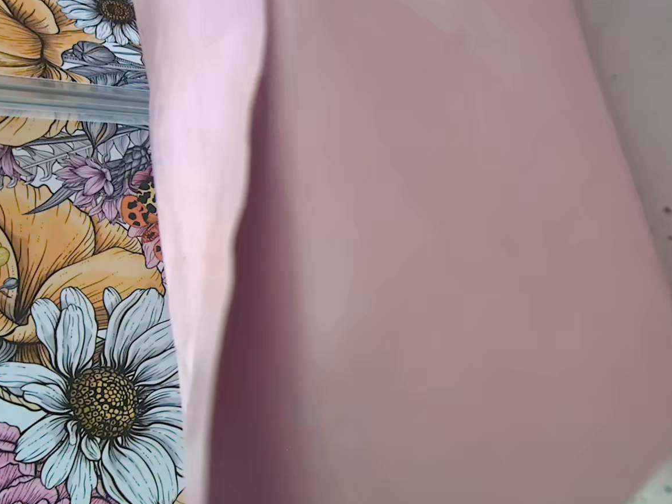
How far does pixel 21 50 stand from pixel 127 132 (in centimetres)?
16.2

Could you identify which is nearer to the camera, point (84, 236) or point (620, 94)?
point (620, 94)

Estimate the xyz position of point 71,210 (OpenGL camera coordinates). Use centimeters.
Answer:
(-40.6, 6.1, -68.8)

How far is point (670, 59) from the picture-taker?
0.07 m

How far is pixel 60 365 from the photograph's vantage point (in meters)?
0.64

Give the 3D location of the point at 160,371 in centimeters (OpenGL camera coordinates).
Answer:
(-27.4, -18.2, -68.3)

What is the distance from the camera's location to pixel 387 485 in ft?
0.23

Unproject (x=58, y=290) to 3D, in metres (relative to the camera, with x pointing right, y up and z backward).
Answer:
(-0.405, -0.054, -0.657)

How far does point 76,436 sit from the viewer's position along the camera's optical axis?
62.4 centimetres

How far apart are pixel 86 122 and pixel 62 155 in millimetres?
66

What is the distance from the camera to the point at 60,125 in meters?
0.71

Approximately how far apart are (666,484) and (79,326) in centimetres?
73.8

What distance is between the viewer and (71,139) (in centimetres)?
71.1

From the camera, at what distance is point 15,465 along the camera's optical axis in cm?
59.3

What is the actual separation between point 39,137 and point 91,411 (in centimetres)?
40.6

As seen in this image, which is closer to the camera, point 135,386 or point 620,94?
point 620,94

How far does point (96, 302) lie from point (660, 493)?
737 millimetres

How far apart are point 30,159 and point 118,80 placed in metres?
0.17

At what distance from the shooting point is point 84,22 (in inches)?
22.99

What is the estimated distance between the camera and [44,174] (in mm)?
684
